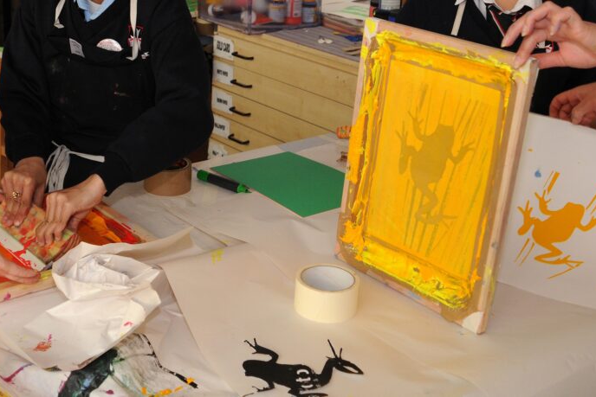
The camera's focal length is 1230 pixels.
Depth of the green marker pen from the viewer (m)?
About 2.45 metres.
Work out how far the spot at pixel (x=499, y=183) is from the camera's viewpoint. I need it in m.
1.87 metres from the camera.
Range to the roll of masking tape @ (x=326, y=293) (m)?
About 1.94 metres from the camera.
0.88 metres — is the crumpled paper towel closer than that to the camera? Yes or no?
No.
